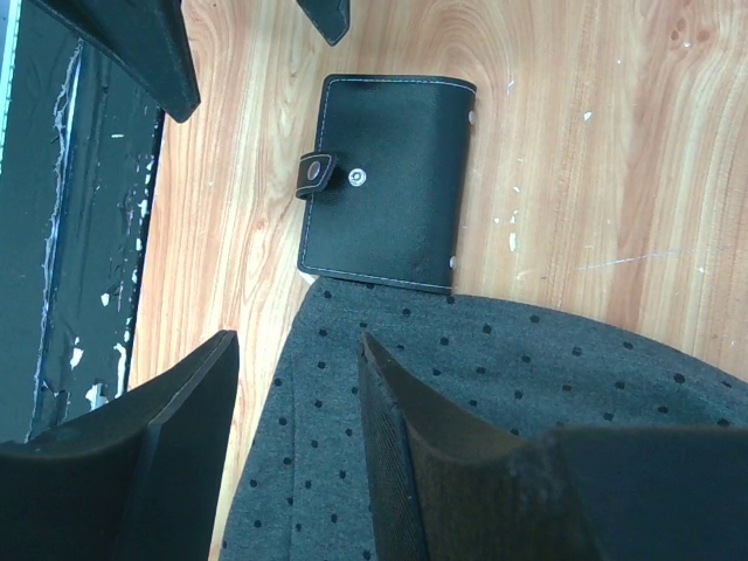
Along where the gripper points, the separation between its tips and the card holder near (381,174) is 0.12 meters.
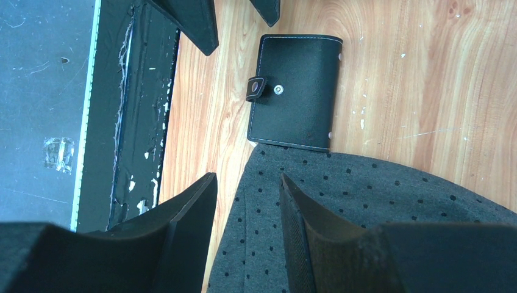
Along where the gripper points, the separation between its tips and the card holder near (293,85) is 0.12 meters.
